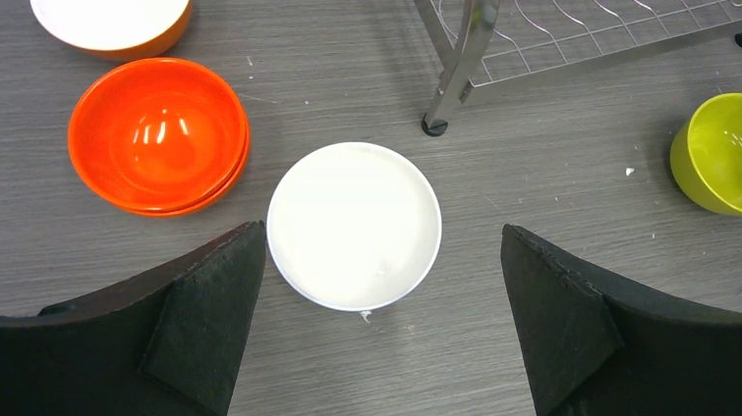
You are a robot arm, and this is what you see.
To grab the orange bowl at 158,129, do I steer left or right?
left
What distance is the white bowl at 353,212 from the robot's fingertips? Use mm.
166
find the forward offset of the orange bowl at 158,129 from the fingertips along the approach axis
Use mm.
149
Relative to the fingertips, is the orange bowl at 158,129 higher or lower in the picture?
higher
